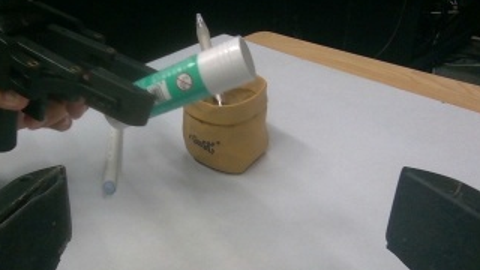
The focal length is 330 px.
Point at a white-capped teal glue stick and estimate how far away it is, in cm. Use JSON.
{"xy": [218, 69], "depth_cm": 17.6}
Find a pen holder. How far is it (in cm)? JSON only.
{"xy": [224, 129], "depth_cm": 28.1}
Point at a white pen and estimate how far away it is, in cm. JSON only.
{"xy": [200, 24], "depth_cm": 31.2}
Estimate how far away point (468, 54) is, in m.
1.70
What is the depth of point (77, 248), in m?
0.27
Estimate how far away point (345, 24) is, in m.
1.42
